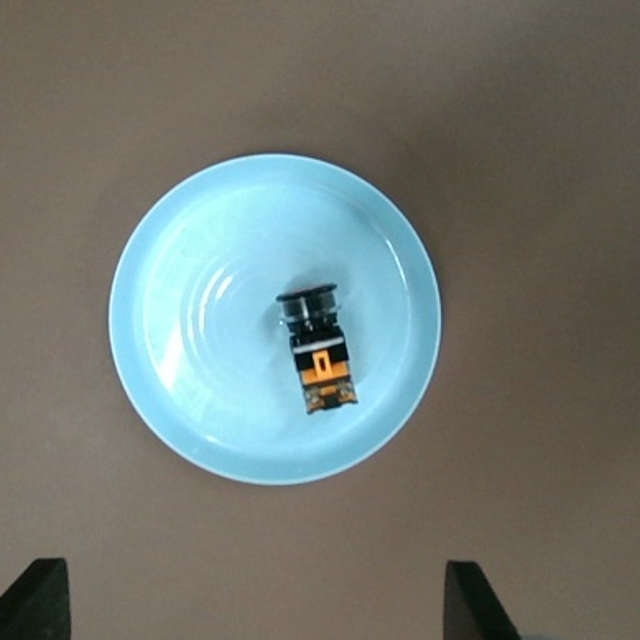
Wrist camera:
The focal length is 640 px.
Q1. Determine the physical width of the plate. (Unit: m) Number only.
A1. 0.19

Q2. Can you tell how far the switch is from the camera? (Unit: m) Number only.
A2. 0.34

